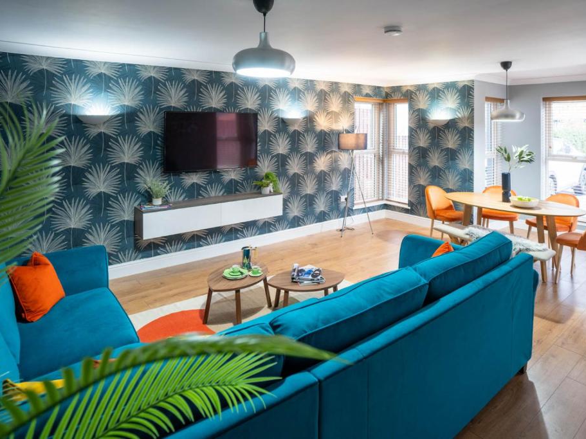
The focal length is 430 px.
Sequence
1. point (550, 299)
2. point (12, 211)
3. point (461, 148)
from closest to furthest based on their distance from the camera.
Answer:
point (12, 211), point (550, 299), point (461, 148)

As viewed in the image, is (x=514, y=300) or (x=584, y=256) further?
(x=584, y=256)

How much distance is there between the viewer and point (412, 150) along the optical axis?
23.9 ft

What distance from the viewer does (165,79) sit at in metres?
5.03

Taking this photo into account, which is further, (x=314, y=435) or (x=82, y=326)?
(x=82, y=326)

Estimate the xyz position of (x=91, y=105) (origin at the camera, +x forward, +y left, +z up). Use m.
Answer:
(4.56, 2.09, 1.18)

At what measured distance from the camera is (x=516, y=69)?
225 inches

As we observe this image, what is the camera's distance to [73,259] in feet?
10.6

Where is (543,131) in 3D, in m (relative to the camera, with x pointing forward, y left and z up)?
(6.62, -3.88, 1.37)

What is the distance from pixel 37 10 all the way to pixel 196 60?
7.29 feet

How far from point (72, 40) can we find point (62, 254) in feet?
6.16

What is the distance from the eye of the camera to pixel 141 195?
16.6 feet

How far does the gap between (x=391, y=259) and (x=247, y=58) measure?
11.9 feet

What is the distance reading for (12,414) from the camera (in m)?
0.55

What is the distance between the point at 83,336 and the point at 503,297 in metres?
2.36

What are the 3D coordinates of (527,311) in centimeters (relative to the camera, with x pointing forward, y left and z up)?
(273, -150, -59)

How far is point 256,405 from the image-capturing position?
130cm

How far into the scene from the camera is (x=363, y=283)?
1961mm

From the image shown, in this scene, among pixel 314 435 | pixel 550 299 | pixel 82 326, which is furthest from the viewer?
pixel 550 299

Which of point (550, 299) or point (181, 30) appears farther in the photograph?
point (550, 299)

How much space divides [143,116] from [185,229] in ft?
4.46

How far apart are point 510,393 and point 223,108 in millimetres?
4402

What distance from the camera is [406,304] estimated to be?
1.93 metres
